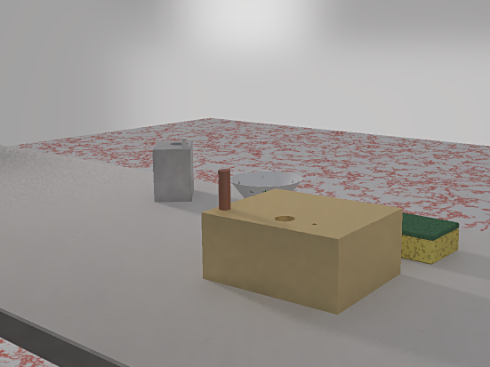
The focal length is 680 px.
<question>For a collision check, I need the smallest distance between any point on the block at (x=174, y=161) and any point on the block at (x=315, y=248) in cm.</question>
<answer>25</answer>
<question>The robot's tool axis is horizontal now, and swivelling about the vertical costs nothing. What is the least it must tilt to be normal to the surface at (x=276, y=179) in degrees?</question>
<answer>38</answer>
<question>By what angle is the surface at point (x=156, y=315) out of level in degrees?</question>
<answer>0</answer>
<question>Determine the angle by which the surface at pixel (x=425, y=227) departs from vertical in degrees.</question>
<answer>90</answer>
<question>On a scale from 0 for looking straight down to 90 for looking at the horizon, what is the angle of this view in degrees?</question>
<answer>78</answer>
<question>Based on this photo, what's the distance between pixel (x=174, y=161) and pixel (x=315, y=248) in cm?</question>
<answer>44</answer>
